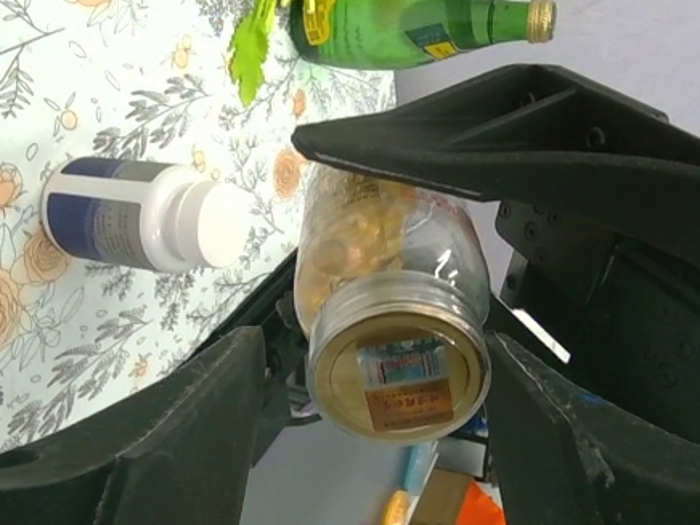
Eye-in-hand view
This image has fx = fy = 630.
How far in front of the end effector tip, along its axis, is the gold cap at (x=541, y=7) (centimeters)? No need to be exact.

32

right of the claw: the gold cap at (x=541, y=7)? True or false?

true

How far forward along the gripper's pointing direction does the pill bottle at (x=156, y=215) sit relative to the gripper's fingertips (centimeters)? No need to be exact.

11

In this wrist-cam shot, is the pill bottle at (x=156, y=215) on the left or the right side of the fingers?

left

